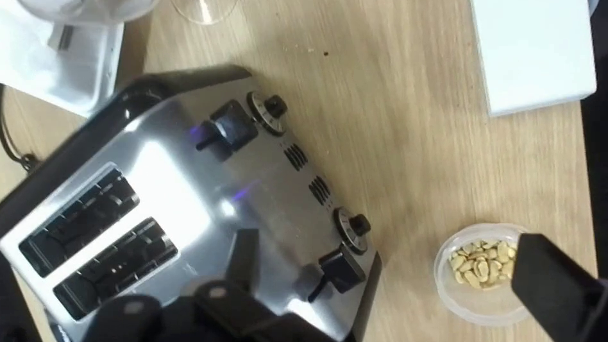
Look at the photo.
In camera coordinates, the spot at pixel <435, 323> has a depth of 52.1 centimeters.
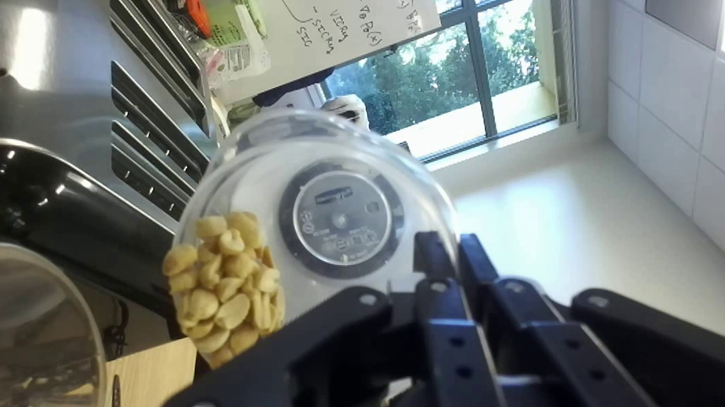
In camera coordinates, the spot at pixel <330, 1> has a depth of 119.8 centimeters.
